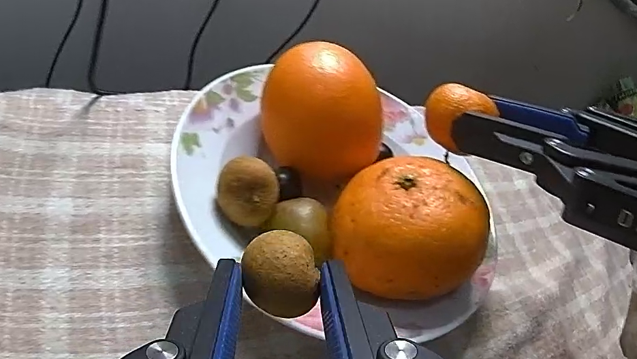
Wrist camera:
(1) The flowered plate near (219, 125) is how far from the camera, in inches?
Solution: 8 in.
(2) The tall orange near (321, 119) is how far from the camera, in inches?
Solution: 8 in.
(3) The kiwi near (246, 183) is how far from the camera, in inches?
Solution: 7 in.
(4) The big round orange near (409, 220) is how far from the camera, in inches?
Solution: 6 in.
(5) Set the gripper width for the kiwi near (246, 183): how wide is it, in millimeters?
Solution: 26 mm.
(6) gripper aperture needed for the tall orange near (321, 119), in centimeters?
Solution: 6 cm.
